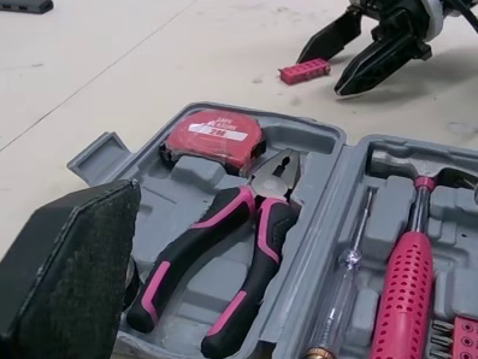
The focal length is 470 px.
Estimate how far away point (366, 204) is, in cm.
27.1
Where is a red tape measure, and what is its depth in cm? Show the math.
Pixel: (214, 130)
Edges: (171, 131), (261, 148)
Size in the image = sqrt((261 - 171)^2 + (148 - 131)^2) = 92 px
Real size: about 5.9 cm
Distance from the camera = focal length * real size / size in the image = 470 * 5.9 / 92 = 30.1 cm
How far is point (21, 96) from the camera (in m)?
0.410
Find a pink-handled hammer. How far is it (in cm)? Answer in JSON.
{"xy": [403, 301], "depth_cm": 20.8}
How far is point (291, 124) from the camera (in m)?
0.323
